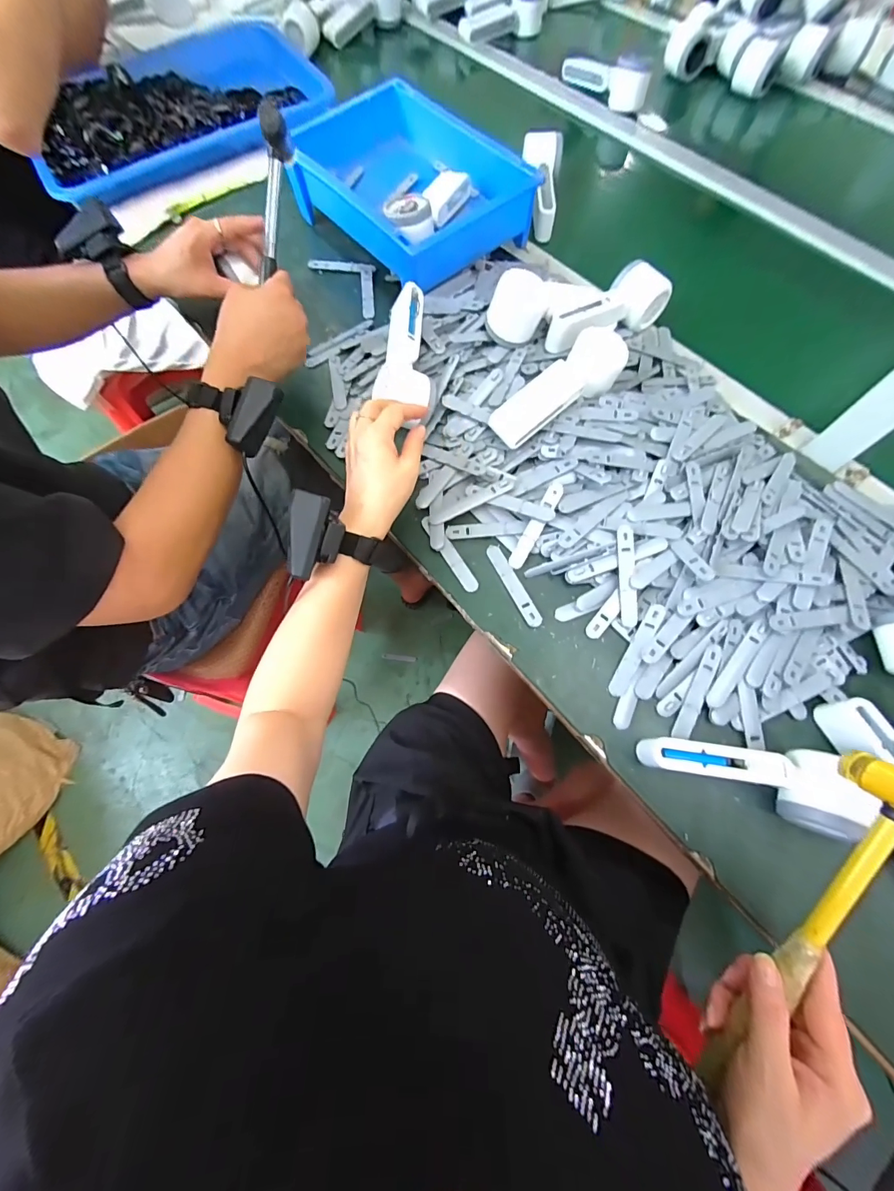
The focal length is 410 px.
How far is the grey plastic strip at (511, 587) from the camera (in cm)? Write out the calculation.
Edge pixels: (489, 546), (538, 627)
Actual span ≈ 9.5 cm
Span in the image = √((538 − 489)² + (627 − 546)²) = 95 px
Depth = focal length × actual span ÷ span in the image = 410 × 9.5 ÷ 95 = 41.0 cm
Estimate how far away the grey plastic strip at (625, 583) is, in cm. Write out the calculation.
Edge pixels: (624, 524), (629, 629)
Actual span ≈ 10.0 cm
Span in the image = √((629 − 624)² + (629 − 524)²) = 105 px
Depth = focal length × actual span ÷ span in the image = 410 × 10.0 ÷ 105 = 39.0 cm
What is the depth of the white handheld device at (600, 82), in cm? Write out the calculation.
Edge pixels: (561, 65), (648, 90)
Actual span ≈ 15.5 cm
Span in the image = √((648 − 561)² + (90 − 65)²) = 91 px
Depth = focal length × actual span ÷ span in the image = 410 × 15.5 ÷ 91 = 69.8 cm
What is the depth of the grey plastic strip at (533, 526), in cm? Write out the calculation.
Edge pixels: (560, 483), (512, 568)
Actual span ≈ 10.0 cm
Span in the image = √((560 − 512)² + (568 − 483)²) = 98 px
Depth = focal length × actual span ÷ span in the image = 410 × 10.0 ÷ 98 = 41.8 cm
